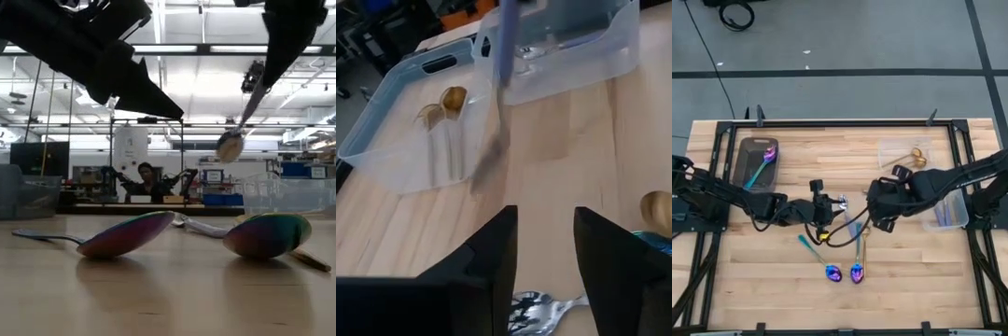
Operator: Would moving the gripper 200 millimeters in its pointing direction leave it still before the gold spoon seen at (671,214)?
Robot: no
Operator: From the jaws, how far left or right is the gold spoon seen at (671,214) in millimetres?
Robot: right by 96 millimeters
